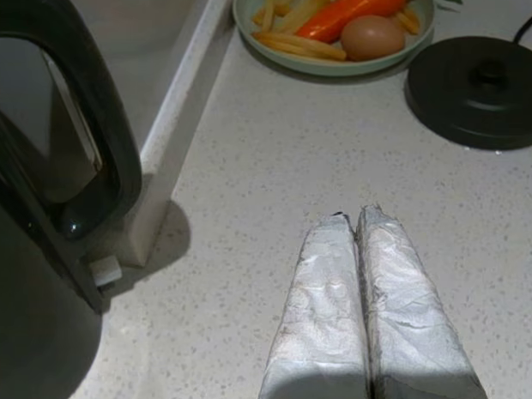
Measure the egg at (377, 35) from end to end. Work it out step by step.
True size ≈ 5.6 cm
Edges: (342, 44), (402, 29)
Apparent size = √((402 − 342)² + (44 − 29)²) = 62 px
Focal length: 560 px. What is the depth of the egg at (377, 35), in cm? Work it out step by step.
Depth = focal length × true size ÷ apparent size = 560 × 5.6 ÷ 62 = 50.6 cm
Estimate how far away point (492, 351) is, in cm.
37.2
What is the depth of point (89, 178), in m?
0.344
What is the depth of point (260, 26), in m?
0.557
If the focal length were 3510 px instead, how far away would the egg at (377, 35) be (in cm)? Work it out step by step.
Depth = focal length × true size ÷ apparent size = 3510 × 5.6 ÷ 62 = 317.0 cm
